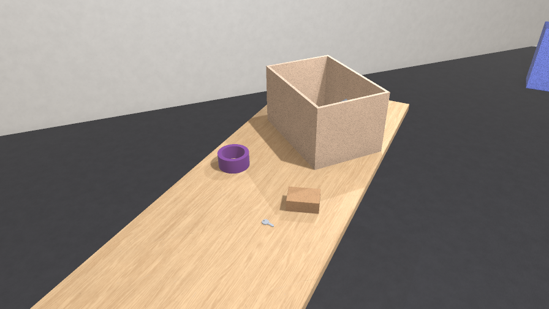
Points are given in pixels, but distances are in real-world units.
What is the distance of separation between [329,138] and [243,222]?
15.03 inches

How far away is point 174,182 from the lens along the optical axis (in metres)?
2.70

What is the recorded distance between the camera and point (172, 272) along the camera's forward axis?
0.99 metres

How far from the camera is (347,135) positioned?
1317 mm

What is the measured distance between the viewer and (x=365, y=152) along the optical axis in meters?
1.39

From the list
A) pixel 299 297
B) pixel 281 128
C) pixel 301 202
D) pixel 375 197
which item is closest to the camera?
pixel 299 297

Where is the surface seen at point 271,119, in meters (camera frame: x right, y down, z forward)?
(-0.011, -0.134, 1.581)

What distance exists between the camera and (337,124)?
1278 mm

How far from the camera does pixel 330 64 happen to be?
62.04 inches

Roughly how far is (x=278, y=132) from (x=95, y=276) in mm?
798

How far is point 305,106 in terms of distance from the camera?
50.55 inches

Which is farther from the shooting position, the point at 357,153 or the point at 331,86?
the point at 331,86

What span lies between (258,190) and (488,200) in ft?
6.03

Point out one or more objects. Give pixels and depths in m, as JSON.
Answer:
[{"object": "box", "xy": [303, 200], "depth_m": 1.148}]

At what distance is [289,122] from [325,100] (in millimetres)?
312

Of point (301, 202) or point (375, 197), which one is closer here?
point (301, 202)

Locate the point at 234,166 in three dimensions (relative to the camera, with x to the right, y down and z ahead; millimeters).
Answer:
(-127, 38, 1309)

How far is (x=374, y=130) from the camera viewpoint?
1.36m
